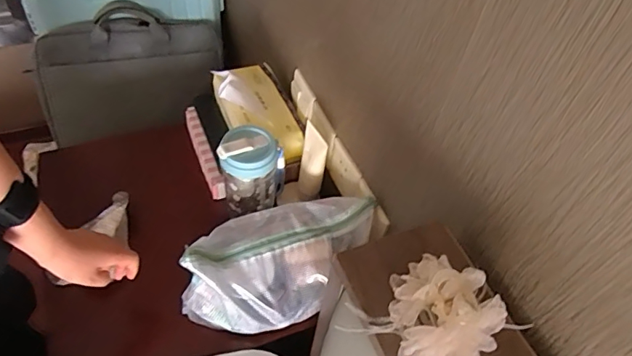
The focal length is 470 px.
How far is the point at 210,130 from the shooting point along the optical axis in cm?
84.1

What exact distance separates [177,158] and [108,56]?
35.7cm

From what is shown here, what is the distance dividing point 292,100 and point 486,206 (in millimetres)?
461

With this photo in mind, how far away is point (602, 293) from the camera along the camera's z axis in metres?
0.341

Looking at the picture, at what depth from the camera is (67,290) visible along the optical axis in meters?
0.692

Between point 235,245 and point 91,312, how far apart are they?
254 millimetres

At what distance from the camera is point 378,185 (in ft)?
2.118

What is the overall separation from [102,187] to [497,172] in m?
0.663

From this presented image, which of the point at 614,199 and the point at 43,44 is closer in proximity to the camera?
the point at 614,199

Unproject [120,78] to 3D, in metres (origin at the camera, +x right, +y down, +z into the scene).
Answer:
(-0.447, -0.227, 1.071)

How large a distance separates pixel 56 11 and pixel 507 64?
3.371ft

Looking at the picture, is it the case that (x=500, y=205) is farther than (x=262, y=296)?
No

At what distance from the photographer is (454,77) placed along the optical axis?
442 mm

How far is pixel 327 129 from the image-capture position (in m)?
0.742

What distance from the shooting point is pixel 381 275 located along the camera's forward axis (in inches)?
16.53

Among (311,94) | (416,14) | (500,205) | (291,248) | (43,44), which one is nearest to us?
(500,205)

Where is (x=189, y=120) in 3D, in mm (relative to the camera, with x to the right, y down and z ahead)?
(-236, -108, 878)

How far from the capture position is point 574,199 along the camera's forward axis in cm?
34.7

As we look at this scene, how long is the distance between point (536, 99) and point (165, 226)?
25.14 inches

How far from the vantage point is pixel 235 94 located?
77.8cm

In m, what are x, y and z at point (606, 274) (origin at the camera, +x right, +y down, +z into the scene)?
(0.208, 0.069, 0.335)

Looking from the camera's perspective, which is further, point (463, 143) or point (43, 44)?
point (43, 44)

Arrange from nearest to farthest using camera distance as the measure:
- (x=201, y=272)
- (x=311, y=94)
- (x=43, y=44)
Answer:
(x=201, y=272) < (x=311, y=94) < (x=43, y=44)
